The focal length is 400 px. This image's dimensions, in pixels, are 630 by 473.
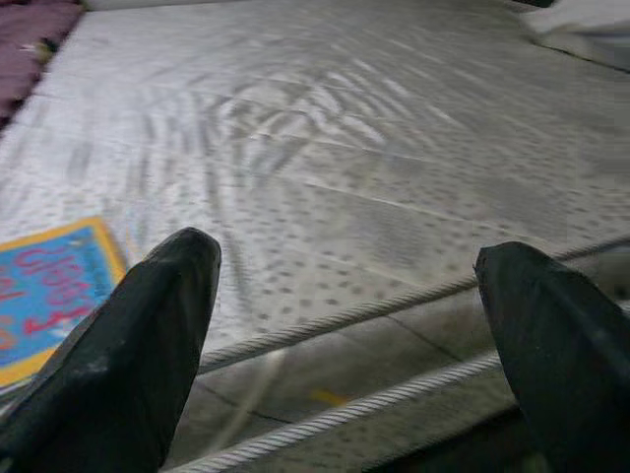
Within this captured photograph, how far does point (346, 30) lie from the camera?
37.76 inches

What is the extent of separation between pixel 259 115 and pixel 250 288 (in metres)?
0.332

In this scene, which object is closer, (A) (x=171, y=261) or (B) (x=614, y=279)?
(A) (x=171, y=261)

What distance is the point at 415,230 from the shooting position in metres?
0.362

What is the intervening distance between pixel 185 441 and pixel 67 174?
33.9cm

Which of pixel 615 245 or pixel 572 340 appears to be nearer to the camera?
pixel 572 340

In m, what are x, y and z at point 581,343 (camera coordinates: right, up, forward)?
(0.043, -0.018, 0.065)

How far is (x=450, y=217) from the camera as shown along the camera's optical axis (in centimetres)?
37.5

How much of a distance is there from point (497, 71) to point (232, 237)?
0.612 m

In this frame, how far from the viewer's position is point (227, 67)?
744mm

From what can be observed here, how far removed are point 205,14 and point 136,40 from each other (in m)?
0.297

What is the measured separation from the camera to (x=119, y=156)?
0.482 m

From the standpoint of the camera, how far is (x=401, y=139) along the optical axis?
50.0cm

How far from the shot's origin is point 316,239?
0.353m

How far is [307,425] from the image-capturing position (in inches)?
11.25

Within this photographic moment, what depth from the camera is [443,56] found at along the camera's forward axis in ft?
2.576

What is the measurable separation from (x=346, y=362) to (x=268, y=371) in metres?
0.056

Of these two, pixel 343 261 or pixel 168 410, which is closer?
pixel 168 410

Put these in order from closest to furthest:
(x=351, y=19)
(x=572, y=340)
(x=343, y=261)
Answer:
(x=572, y=340), (x=343, y=261), (x=351, y=19)

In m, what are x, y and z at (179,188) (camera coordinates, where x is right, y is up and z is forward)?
(-0.145, 0.047, 0.424)

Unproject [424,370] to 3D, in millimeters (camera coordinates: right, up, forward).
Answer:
(83, -105, 306)

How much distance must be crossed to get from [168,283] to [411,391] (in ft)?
0.909

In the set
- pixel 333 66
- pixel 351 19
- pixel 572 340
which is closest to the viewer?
pixel 572 340
